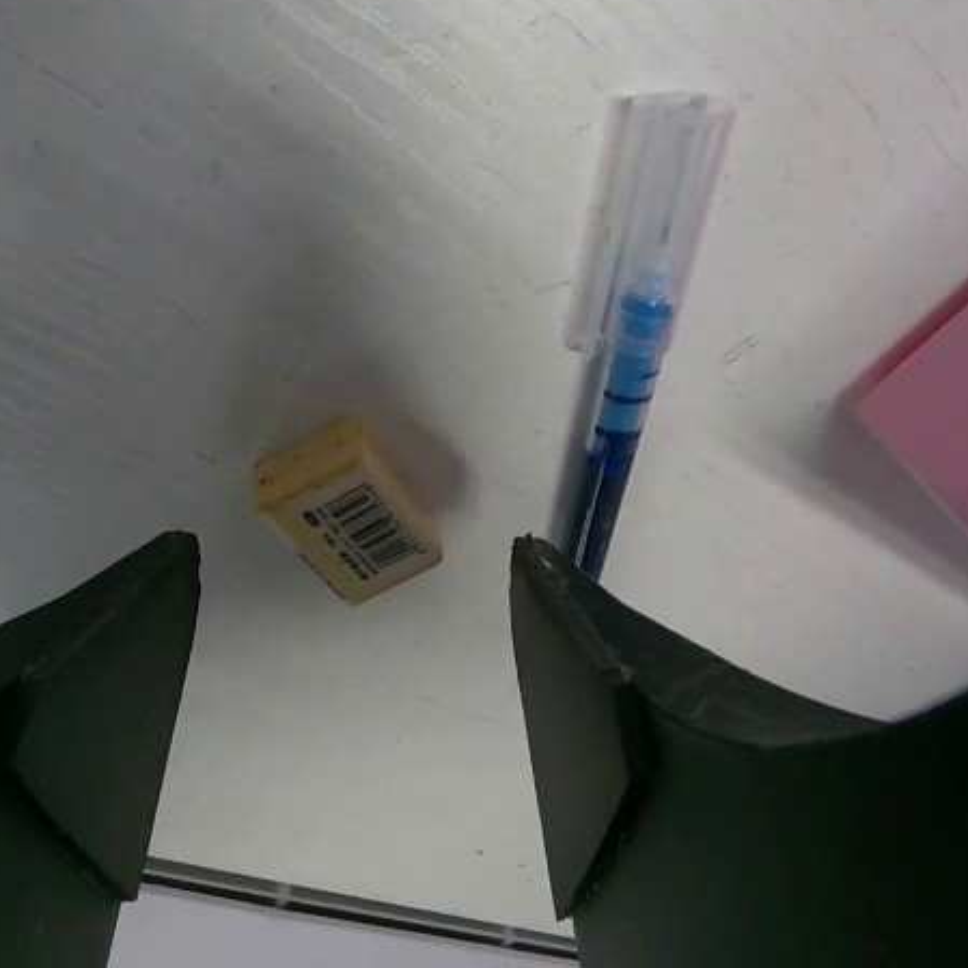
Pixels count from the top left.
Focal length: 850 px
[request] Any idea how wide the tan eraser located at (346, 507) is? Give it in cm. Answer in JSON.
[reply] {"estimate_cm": 2}
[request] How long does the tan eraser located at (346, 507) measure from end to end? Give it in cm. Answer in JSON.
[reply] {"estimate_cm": 3}
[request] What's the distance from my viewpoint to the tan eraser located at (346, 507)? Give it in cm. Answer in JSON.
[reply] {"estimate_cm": 15}
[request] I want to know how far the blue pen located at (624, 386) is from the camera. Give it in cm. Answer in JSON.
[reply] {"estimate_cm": 15}
